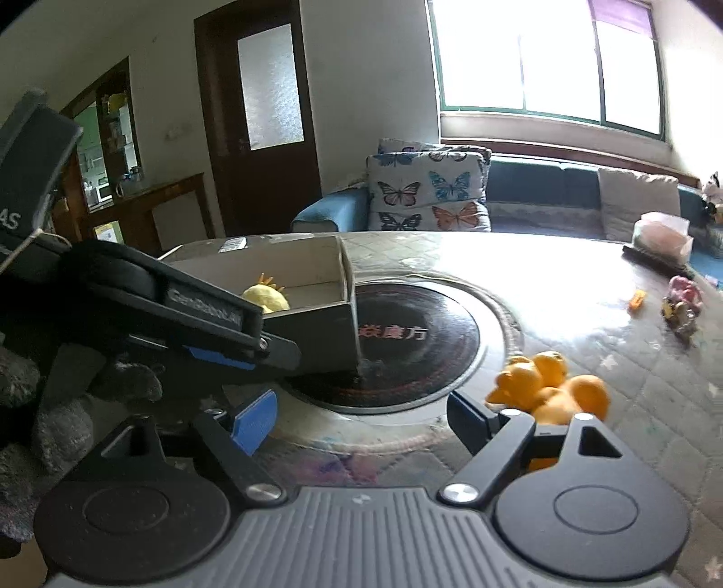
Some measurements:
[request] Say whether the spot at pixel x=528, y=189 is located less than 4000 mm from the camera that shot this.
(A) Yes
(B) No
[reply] (A)
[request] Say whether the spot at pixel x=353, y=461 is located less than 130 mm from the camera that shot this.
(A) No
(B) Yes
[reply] (A)
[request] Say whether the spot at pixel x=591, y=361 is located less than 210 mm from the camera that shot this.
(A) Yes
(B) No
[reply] (B)
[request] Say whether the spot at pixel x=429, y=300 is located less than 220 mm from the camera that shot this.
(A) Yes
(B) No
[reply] (B)
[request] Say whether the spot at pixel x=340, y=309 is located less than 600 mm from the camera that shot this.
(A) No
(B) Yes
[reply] (B)
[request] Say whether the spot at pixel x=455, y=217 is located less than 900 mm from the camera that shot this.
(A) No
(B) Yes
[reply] (A)
